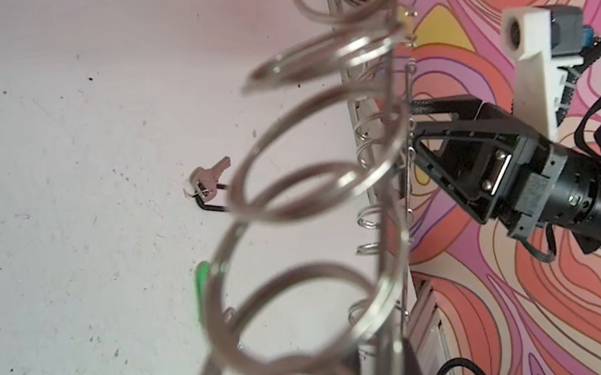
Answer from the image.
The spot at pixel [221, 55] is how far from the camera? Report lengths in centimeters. About 46 centimeters
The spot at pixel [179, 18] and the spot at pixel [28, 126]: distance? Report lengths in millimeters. About 164 millimeters
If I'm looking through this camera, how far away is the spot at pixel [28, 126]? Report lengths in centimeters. About 30 centimeters
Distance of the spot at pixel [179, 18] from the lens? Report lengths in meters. About 0.42 meters
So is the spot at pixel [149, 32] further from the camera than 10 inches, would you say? Yes
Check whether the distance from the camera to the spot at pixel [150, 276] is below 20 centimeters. No
